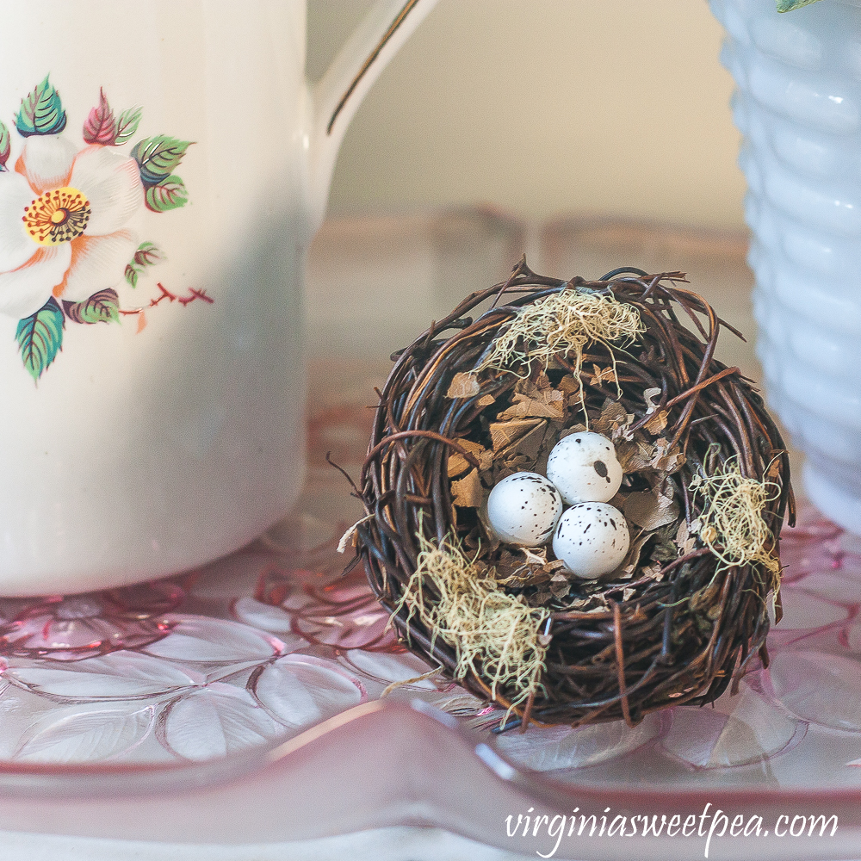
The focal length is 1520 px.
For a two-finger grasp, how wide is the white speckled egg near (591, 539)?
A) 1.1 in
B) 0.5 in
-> B) 0.5 in
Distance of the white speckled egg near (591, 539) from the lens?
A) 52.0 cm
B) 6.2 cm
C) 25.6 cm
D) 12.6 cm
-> C) 25.6 cm
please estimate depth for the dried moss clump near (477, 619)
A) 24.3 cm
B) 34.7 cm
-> A) 24.3 cm
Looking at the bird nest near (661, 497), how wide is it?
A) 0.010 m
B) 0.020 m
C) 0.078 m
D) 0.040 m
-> C) 0.078 m
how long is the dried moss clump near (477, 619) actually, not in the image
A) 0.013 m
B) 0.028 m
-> B) 0.028 m
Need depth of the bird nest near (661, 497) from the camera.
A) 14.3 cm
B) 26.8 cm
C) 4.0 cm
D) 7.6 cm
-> B) 26.8 cm
